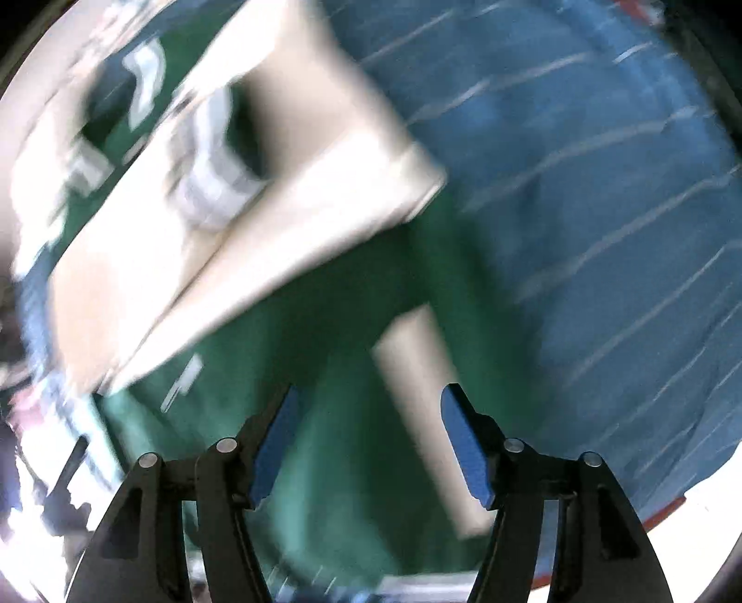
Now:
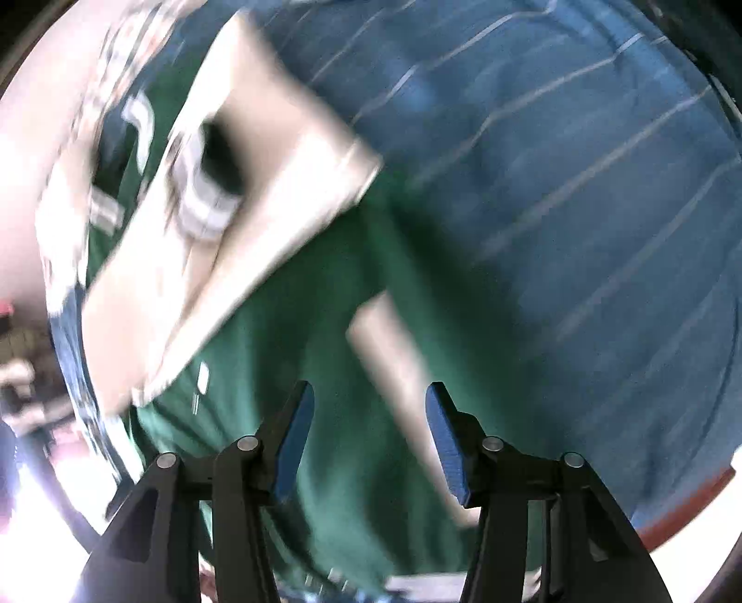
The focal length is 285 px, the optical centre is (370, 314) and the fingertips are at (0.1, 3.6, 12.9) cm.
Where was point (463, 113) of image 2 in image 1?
[524, 144]
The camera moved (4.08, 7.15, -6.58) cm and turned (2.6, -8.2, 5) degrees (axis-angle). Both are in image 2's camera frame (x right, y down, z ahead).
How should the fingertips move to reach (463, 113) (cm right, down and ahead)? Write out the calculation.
Same point in image 1: (524, 144)
Lens distortion: too large to triangulate
Depth ≈ 16.7 cm
Right of the camera ≈ 7.0 cm
Down from the camera ≈ -15.1 cm
From the fingertips = (right, down, depth) - fingertips = (7.0, -15.1, 16.7) - (0.1, 3.6, 12.9) = (6.9, -18.7, 3.8) cm
If I closed now, would that point be between the fingertips? no
